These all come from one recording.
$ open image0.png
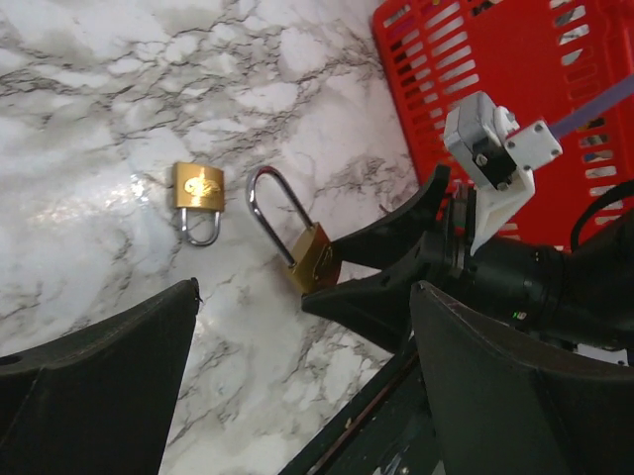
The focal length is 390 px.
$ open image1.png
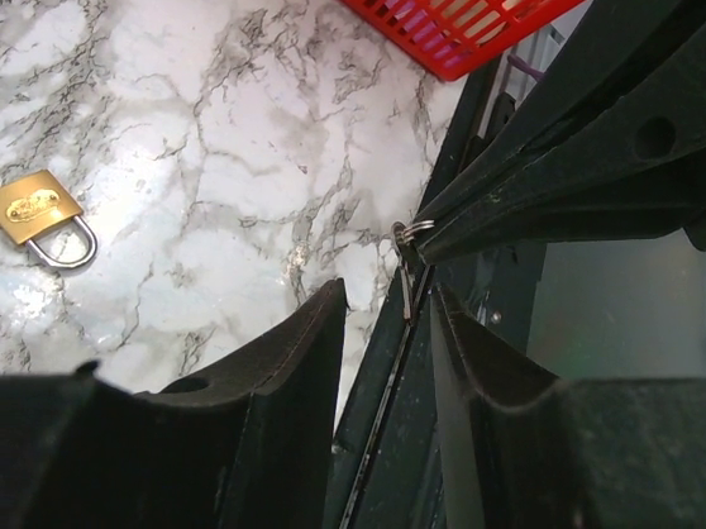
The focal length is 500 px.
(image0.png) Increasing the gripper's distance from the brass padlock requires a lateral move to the right.
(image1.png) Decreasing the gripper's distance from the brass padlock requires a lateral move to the left.
